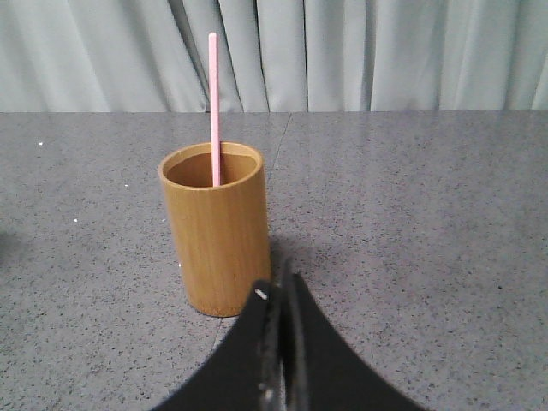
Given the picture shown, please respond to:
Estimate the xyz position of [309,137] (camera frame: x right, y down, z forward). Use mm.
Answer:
(60, -91, 656)

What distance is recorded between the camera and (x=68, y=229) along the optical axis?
1.610 ft

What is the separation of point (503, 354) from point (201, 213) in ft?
0.809

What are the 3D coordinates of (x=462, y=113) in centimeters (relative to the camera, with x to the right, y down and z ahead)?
(31.2, -13.4, 69.1)

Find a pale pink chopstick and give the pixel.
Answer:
(213,107)

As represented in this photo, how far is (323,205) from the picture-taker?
498 millimetres

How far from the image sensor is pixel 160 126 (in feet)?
2.404

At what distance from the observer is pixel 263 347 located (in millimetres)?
80

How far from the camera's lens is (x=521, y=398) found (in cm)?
28.6

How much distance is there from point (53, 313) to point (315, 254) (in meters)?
0.248

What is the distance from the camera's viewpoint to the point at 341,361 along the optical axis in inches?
2.92

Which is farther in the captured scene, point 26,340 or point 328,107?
point 328,107

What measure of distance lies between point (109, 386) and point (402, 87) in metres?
0.604

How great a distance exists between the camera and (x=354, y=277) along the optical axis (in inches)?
15.48

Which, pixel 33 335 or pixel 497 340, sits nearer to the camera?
pixel 497 340

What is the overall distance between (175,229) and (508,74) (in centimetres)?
59.5

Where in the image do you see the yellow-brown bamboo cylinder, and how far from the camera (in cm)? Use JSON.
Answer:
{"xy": [218, 235], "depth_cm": 31.4}

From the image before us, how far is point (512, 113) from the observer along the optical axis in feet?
2.225

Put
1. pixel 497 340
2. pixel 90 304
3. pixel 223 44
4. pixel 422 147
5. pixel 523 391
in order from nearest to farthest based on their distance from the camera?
pixel 523 391 < pixel 497 340 < pixel 90 304 < pixel 422 147 < pixel 223 44
